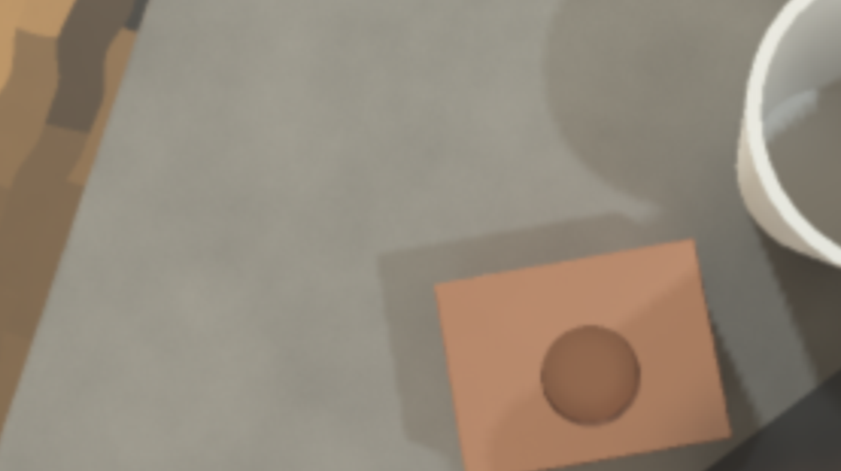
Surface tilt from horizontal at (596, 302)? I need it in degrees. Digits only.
0
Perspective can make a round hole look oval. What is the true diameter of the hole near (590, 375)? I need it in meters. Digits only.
0.025
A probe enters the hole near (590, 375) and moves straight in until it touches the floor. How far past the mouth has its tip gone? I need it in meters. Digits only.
0.021
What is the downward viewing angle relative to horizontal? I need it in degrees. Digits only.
83
